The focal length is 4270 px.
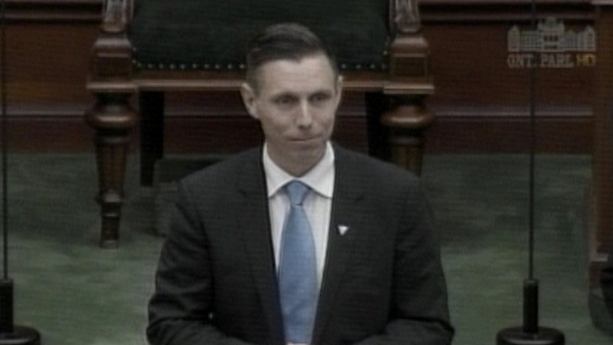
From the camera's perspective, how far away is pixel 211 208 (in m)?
8.41

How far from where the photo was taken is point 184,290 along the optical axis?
836 cm

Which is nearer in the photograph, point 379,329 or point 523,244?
point 379,329

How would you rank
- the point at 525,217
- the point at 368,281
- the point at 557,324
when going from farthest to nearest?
the point at 525,217 > the point at 557,324 > the point at 368,281

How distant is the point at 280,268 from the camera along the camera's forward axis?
8.38m

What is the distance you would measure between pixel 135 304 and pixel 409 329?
4659 mm

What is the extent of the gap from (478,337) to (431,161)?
4.09 metres

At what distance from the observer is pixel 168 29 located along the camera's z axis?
1384 cm

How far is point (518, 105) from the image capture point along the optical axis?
16.7 meters

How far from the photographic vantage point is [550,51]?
1666 cm

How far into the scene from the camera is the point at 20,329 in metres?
12.1

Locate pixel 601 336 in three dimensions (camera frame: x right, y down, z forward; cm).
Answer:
(86, 48, 1242)

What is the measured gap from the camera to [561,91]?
16.8 m

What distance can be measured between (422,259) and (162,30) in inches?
217

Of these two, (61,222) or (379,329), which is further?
(61,222)

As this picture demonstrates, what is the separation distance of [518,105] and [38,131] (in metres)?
1.89

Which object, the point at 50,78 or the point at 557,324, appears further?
the point at 50,78

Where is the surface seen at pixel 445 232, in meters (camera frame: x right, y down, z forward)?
(0.48, 0.21, 14.64)

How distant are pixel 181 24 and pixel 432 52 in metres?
2.99

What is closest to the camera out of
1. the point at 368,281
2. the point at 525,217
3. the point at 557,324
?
the point at 368,281

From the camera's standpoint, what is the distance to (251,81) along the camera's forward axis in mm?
8391

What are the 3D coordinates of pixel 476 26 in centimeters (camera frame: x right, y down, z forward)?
(66, -57, 1670)

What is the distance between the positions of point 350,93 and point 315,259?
821 cm
